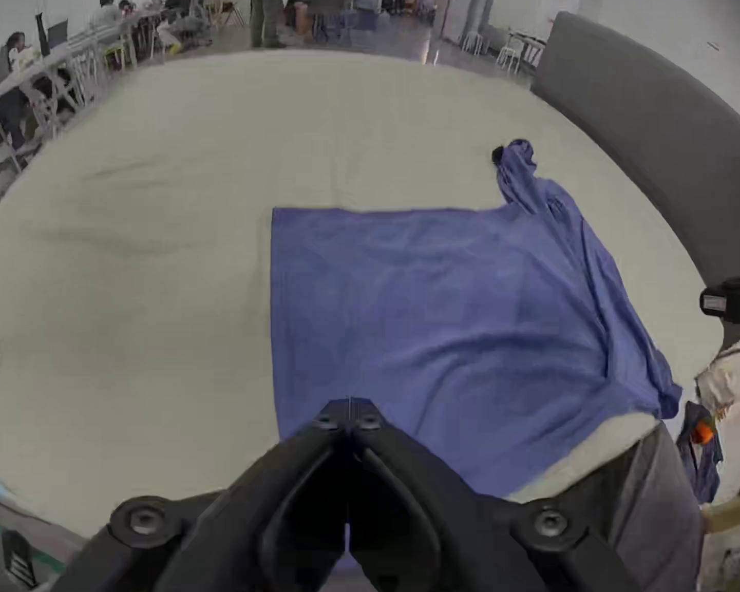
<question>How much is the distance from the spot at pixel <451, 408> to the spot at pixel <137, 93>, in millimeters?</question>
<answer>approximately 1172mm</answer>
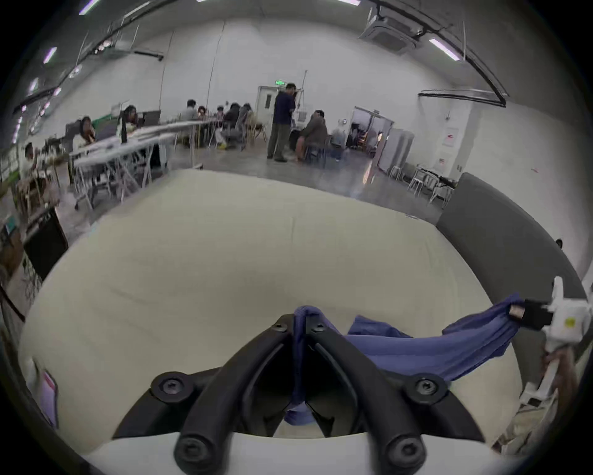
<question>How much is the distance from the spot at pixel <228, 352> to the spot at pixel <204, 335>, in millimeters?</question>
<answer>approximately 61mm</answer>
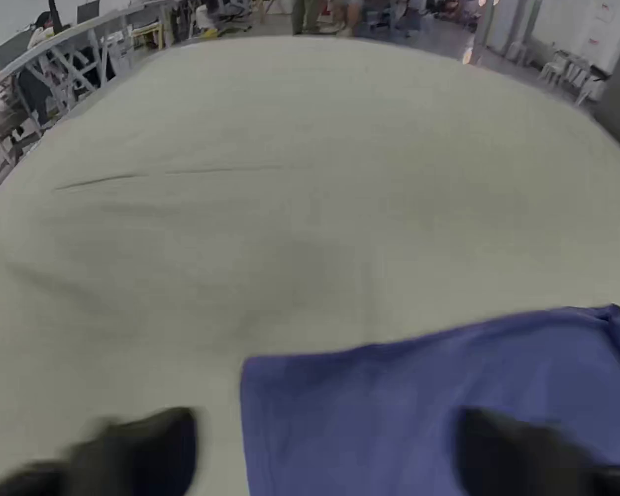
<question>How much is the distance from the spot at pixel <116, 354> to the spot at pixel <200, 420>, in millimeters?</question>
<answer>approximately 97mm</answer>
